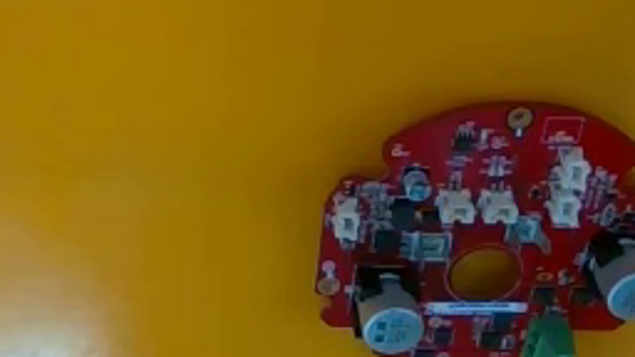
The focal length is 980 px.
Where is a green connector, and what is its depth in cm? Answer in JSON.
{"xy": [549, 350], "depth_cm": 26.5}
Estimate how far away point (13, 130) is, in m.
0.258
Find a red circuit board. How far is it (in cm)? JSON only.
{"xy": [504, 159], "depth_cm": 24.6}
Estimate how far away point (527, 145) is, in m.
0.245
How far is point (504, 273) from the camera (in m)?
0.268
